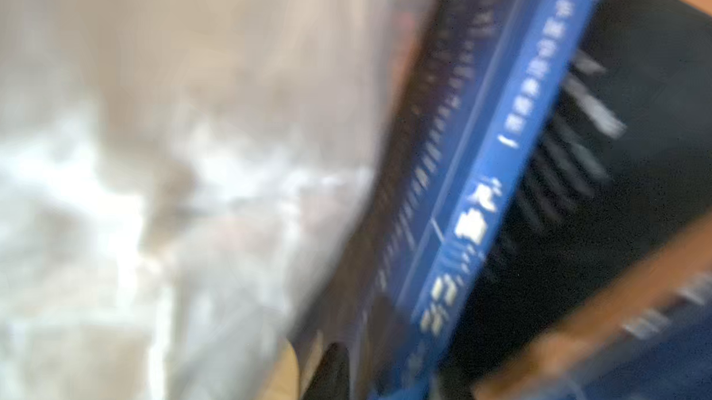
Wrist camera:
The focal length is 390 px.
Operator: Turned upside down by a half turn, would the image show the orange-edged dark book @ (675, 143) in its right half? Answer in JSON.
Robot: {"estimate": "no"}
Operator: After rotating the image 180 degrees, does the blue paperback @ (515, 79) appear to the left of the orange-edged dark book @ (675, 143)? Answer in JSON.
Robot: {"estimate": "no"}
